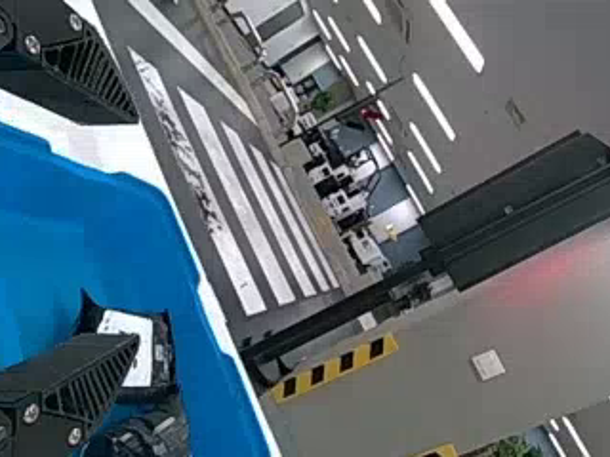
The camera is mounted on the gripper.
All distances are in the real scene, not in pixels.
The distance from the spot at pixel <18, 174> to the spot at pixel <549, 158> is 1.8 m.
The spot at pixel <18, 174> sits 0.3 m from the camera.
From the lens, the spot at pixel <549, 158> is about 1.6 m away.
